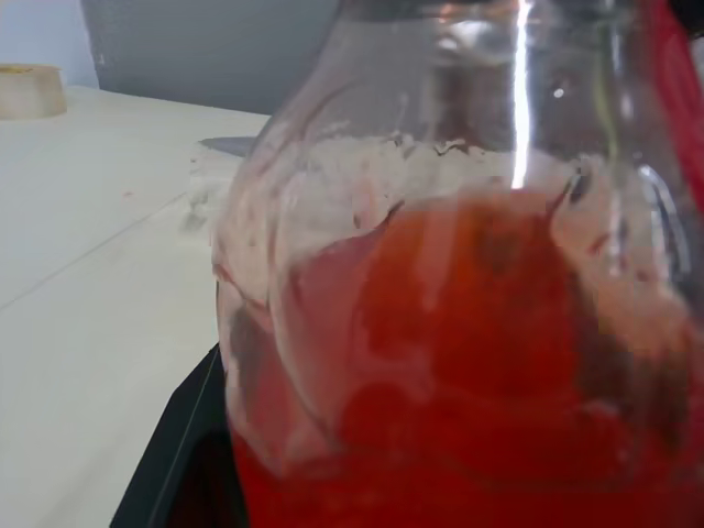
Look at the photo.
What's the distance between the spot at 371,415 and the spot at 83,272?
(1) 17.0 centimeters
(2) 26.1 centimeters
2
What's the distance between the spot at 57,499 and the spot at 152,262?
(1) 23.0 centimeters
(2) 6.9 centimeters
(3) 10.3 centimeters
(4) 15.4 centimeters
4
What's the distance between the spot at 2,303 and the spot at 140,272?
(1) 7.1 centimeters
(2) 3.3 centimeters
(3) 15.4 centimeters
1
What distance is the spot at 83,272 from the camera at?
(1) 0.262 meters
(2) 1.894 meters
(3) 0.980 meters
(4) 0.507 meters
1
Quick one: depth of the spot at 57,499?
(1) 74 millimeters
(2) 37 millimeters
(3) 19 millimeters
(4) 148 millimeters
4
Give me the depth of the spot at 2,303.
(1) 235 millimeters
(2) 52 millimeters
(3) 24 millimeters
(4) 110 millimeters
1
